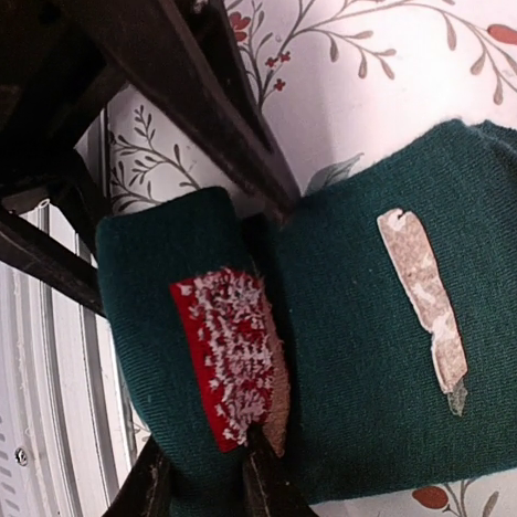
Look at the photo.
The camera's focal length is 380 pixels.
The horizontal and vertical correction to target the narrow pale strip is 5.0 cm to the right and 4.6 cm up.
